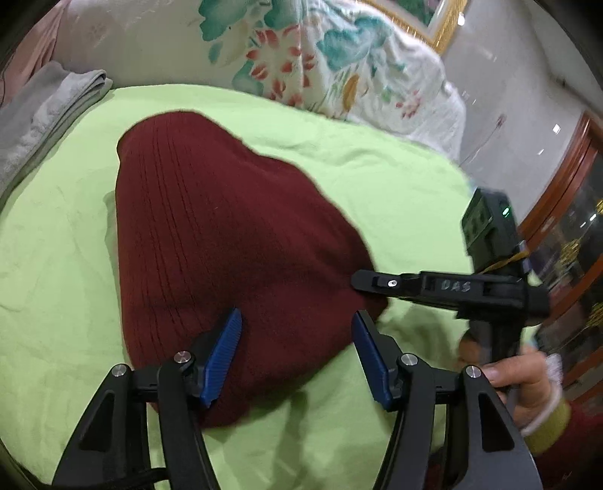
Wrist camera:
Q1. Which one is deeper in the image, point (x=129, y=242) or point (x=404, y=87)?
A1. point (x=404, y=87)

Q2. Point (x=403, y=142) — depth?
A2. about 66 cm

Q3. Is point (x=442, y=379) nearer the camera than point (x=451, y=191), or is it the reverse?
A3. point (x=442, y=379)

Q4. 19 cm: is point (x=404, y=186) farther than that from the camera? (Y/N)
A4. Y

